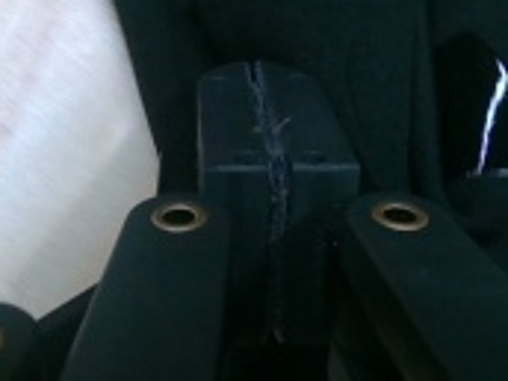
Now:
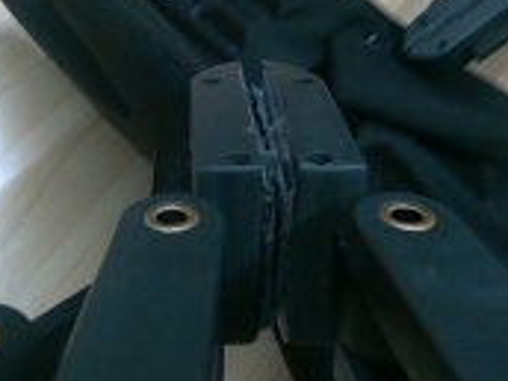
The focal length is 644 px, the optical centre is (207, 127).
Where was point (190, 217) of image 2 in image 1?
on the gripper
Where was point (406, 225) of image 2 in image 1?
on the gripper
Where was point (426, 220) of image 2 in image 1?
on the gripper
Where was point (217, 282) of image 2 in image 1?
on the gripper
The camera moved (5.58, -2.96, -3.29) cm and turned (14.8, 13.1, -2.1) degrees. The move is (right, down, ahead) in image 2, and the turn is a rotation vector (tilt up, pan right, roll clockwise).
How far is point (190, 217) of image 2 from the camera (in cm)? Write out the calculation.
In image 1: it moves with the camera, so can't triangulate
Estimated depth ≈ 7.7 cm
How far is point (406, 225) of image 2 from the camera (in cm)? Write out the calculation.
In image 1: it moves with the camera, so can't triangulate
Estimated depth ≈ 7.4 cm
